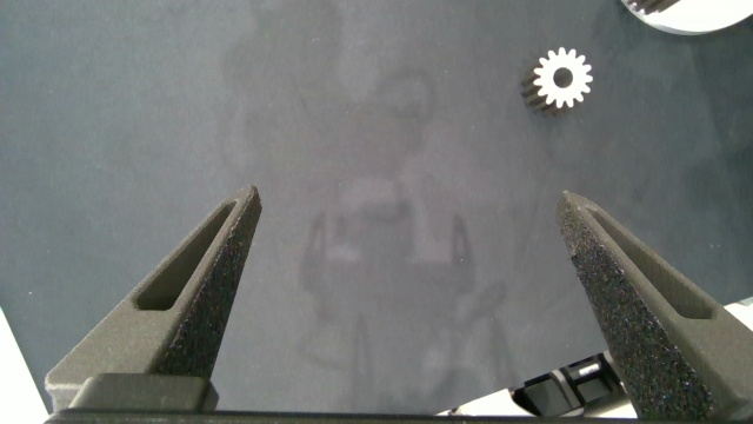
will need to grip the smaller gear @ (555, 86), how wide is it ~4.0 cm.
